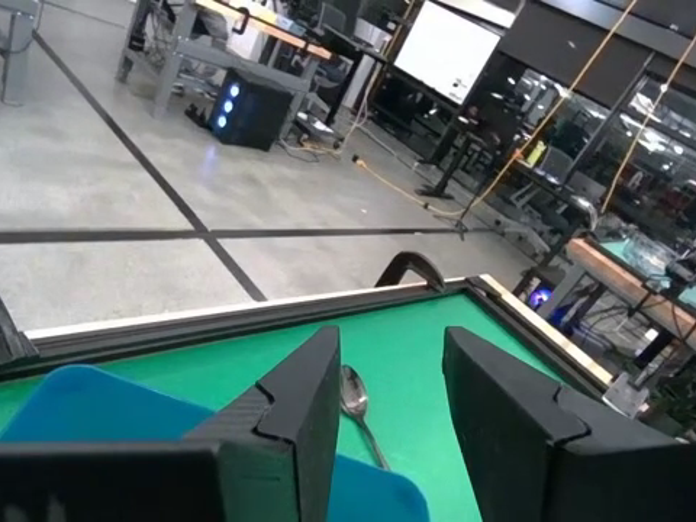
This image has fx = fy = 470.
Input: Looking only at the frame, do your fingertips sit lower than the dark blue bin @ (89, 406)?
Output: no
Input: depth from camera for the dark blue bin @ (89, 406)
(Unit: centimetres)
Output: 28.4cm
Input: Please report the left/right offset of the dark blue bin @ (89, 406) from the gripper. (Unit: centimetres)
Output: 17.0cm to the left
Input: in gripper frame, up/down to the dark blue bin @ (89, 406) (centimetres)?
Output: 12.2cm down
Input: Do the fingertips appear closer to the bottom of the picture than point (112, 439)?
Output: no
